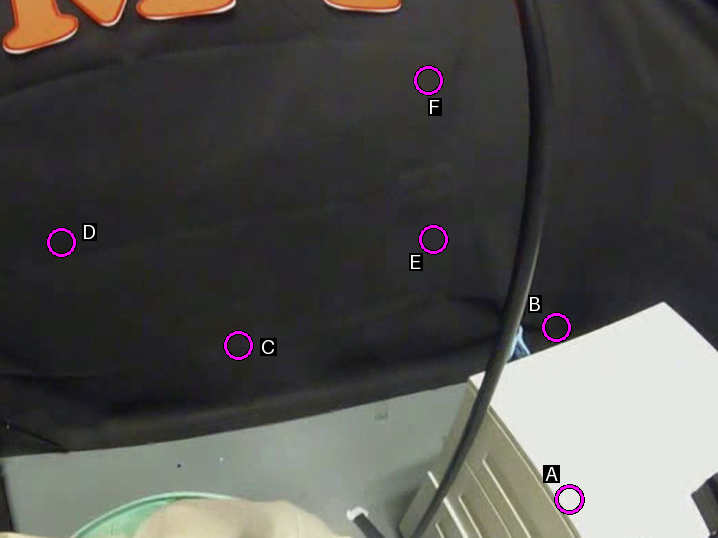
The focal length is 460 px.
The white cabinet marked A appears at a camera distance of 40.0 centimeters.
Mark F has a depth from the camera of 88.0 centimeters.
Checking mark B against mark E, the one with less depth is mark E.
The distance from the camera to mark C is 98.0 centimeters.
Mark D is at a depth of 69.6 centimeters.
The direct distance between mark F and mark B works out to 101.5 centimeters.
